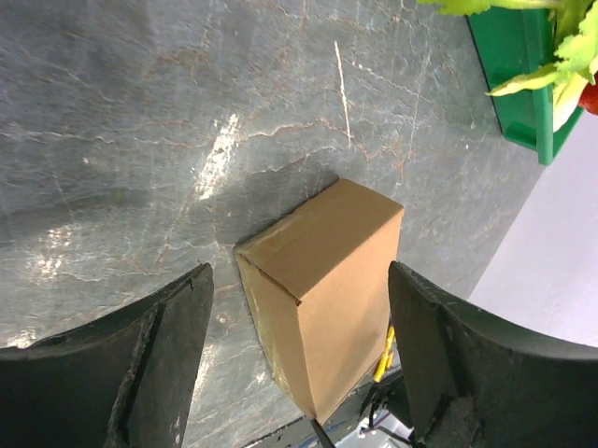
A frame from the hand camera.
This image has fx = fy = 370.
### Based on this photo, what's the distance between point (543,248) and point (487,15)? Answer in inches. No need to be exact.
27

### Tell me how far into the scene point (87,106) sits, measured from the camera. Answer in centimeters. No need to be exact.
13

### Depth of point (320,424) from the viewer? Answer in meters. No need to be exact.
0.28

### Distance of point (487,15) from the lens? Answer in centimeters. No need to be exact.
25

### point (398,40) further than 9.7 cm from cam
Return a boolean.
true

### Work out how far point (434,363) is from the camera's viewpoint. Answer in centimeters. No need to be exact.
10

